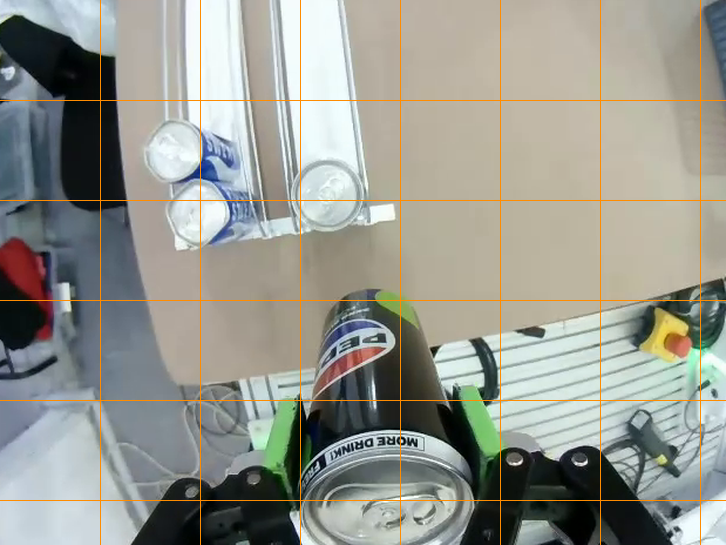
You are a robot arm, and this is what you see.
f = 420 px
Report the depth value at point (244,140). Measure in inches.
17.4in
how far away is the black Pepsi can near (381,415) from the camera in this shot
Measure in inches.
4.6in
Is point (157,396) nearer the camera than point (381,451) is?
no
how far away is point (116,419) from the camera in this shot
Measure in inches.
56.5in
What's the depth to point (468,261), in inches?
18.9in
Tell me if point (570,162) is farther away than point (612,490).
yes
